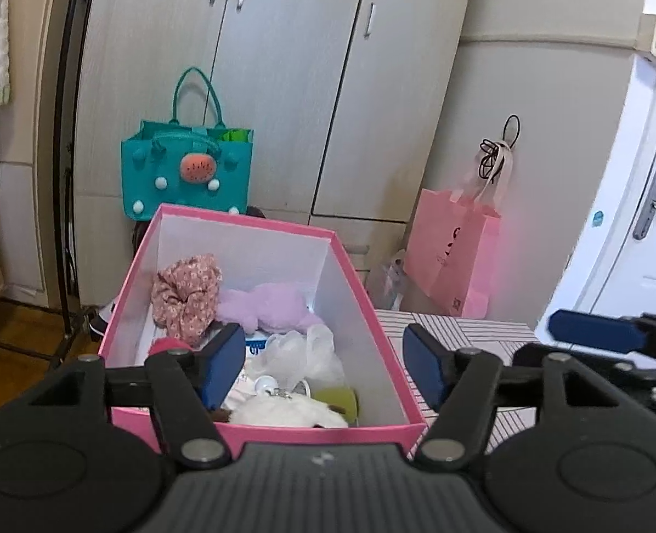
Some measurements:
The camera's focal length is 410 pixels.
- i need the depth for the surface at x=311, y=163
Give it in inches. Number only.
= 45.1
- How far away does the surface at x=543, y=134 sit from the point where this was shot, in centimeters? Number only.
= 80.1
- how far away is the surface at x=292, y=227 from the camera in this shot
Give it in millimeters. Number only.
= 463
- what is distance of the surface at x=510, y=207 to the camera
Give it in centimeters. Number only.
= 90.7
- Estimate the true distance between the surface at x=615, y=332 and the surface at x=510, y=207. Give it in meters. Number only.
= 0.797
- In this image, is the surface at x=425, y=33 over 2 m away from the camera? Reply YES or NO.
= NO
